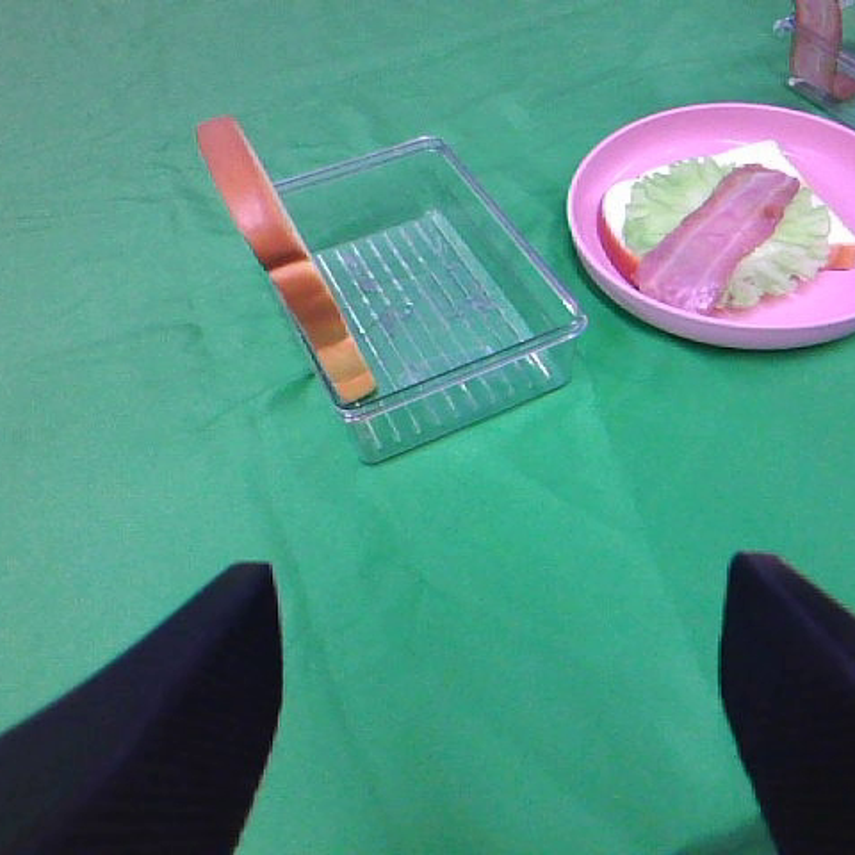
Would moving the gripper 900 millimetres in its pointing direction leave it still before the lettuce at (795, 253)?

No

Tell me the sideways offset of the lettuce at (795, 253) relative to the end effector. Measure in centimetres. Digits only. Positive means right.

17.3

